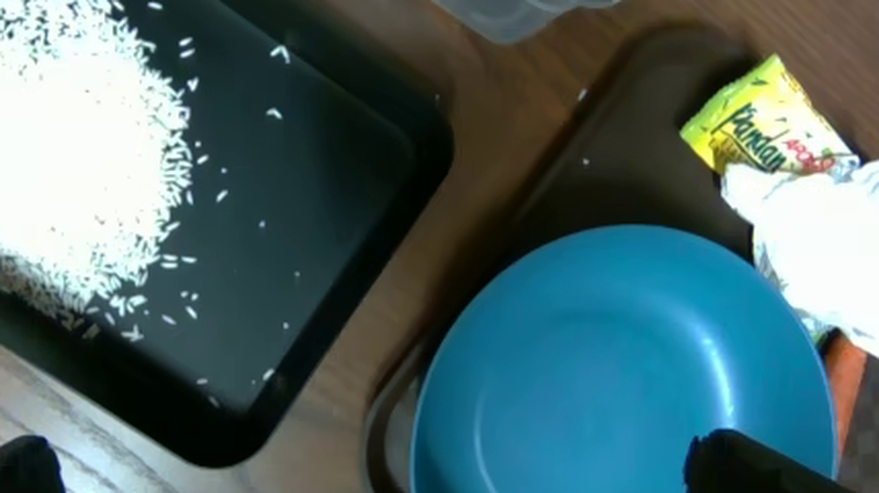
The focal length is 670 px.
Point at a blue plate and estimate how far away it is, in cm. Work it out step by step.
Pixel: (627, 346)
Opposite edges: (419, 413), (832, 413)
Apparent size = 832 - 419 = 413 px
True size ≈ 19.2 cm
Depth = focal length × true size / apparent size = 670 × 19.2 / 413 = 31.1 cm
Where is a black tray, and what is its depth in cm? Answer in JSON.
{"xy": [327, 173], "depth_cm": 32.5}
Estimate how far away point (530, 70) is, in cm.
34.4
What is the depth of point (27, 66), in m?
0.305
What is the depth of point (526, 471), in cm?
33.1
